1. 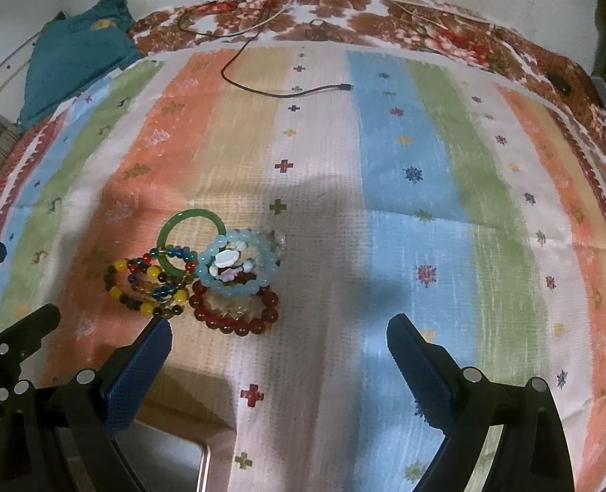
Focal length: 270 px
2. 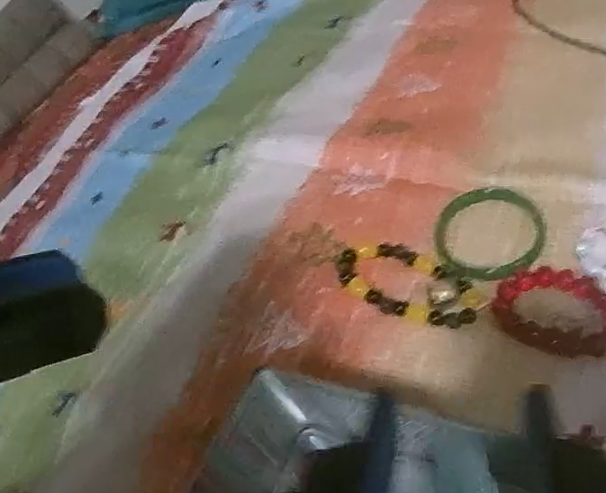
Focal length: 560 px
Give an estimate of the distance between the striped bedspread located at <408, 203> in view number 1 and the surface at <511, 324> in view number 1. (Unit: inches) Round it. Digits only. 7
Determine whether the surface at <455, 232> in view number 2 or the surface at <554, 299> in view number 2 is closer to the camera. surface at <554, 299> in view number 2
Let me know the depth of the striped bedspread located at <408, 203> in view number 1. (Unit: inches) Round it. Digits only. 10
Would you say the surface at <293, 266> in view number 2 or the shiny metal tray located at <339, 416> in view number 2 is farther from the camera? surface at <293, 266> in view number 2
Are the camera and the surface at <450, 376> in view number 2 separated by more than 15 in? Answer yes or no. no
